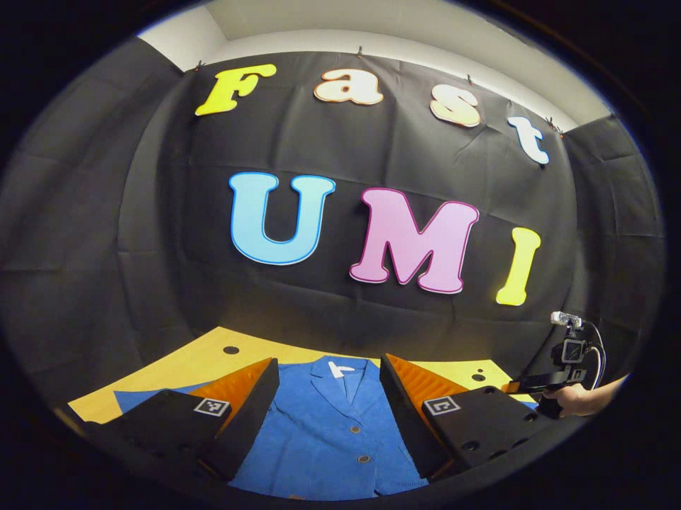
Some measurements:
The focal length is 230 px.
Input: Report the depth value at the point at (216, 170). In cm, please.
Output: I'd say 61.0 centimetres.
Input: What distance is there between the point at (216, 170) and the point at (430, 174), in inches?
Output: They're about 25.8 inches apart.
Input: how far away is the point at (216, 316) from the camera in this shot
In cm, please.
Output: Roughly 76.2 centimetres from the viewpoint.
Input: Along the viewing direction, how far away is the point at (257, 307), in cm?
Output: The depth is 72.2 centimetres.
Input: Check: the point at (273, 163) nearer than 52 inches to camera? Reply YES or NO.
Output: YES
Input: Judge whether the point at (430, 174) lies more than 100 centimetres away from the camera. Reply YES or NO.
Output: NO
